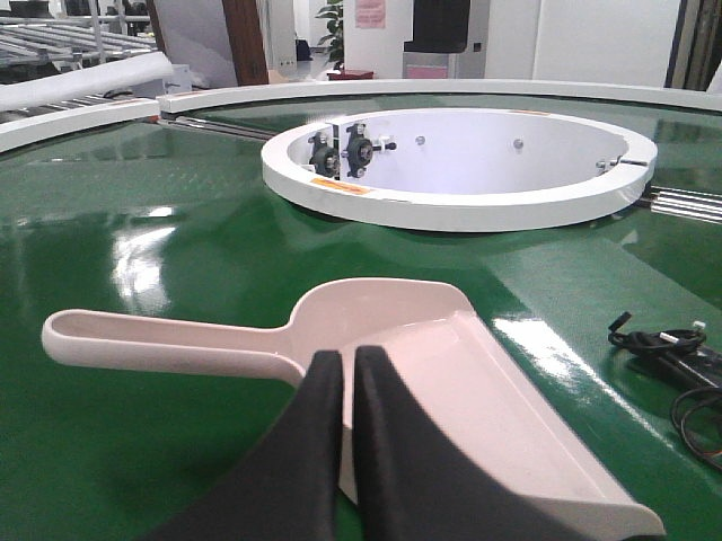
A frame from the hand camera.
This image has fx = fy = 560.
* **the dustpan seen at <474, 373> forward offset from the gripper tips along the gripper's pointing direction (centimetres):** 23
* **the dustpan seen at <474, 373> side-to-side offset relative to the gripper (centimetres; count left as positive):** -9
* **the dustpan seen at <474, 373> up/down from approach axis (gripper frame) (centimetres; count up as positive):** -15
